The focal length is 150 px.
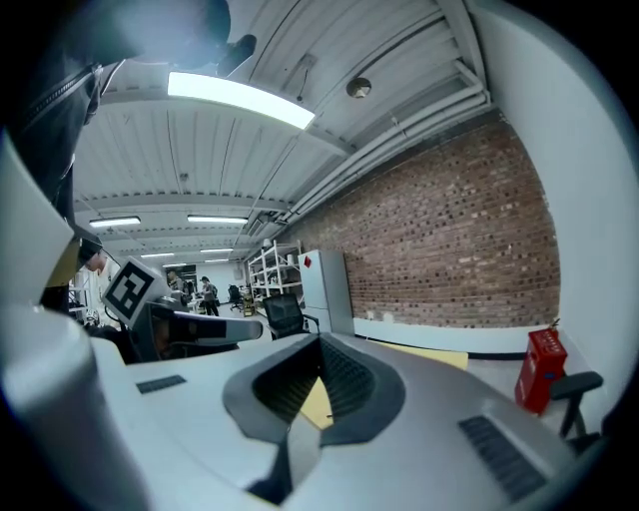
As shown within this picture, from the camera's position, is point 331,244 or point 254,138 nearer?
point 254,138

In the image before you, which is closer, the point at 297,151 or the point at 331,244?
the point at 297,151

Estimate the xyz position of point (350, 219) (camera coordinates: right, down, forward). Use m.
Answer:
(0.478, -0.617, 2.280)

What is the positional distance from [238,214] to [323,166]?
237.8cm

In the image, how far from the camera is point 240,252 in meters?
4.809

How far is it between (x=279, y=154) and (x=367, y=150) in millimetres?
1187

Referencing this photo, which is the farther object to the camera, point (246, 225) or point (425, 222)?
point (246, 225)

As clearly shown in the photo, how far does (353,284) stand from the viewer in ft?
7.638

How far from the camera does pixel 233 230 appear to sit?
4015 millimetres

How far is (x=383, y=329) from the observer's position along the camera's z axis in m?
1.933

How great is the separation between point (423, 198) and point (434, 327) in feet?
4.883

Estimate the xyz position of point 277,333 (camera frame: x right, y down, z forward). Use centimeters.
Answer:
(-46.6, 81.4, 149.6)

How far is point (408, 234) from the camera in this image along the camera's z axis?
1621 mm

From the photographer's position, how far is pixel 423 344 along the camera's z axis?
148.7cm

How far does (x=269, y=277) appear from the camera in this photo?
4060 millimetres

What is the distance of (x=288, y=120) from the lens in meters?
1.009

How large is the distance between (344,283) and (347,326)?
0.675 m

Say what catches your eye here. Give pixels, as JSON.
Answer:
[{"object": "table", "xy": [429, 353]}]
